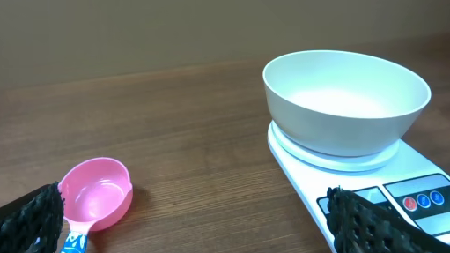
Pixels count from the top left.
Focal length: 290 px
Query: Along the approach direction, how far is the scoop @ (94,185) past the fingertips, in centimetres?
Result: 17.1
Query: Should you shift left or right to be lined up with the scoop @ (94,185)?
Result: left
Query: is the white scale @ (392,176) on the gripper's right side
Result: Yes.
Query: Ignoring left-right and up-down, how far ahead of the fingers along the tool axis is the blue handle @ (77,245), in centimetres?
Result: 9.2
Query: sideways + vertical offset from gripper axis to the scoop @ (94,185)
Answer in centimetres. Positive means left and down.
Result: (11.9, 15.0)
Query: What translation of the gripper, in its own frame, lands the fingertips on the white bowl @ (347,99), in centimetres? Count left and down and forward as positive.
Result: (-19.2, 9.1, 27.0)
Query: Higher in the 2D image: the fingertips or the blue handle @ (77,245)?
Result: The fingertips.
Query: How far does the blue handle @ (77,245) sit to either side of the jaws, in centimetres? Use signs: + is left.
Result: 10.6
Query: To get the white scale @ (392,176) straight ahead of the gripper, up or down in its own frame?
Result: down
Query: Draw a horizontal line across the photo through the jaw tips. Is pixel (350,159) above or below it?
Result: Above.
